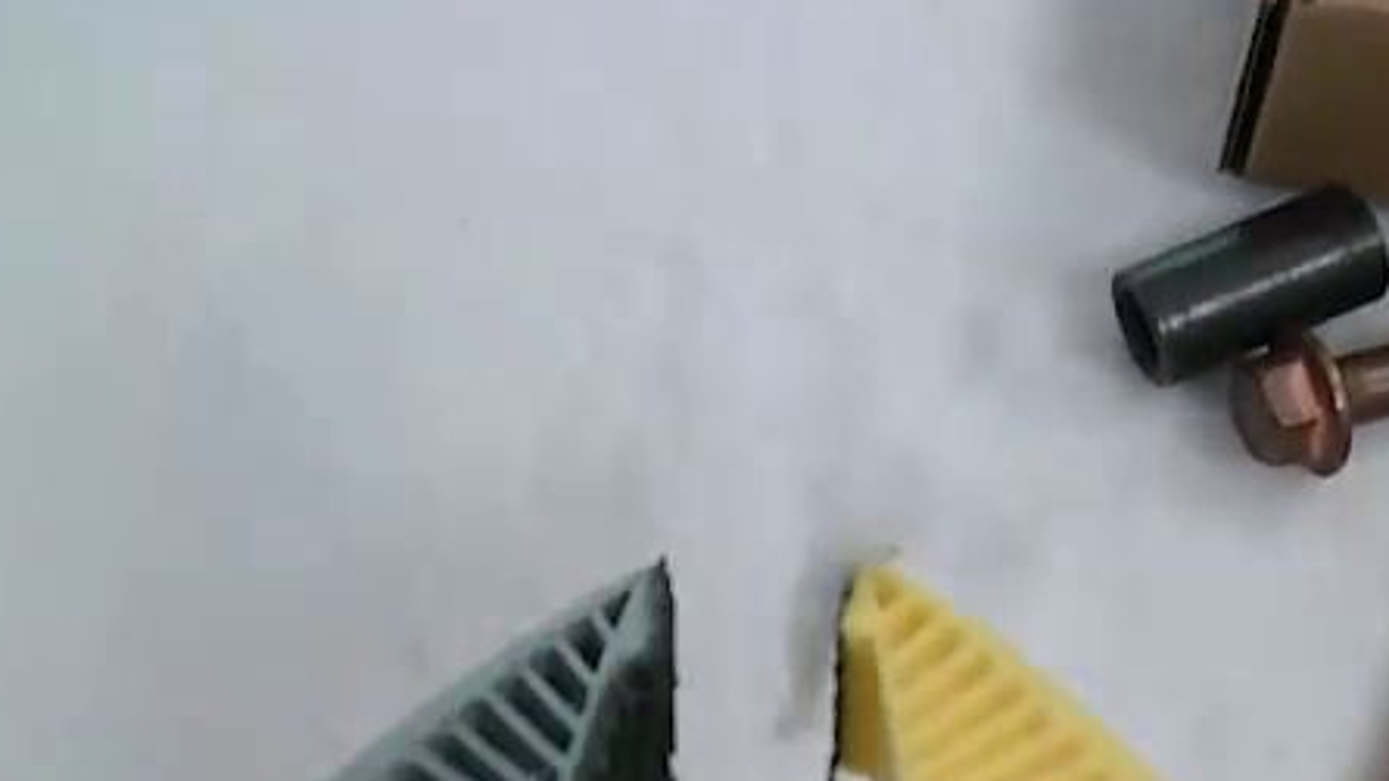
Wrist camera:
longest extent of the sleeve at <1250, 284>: 3.8 centimetres
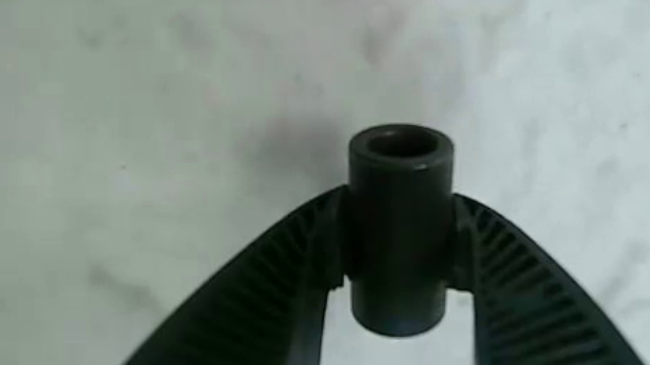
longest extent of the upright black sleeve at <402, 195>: 4.1 centimetres
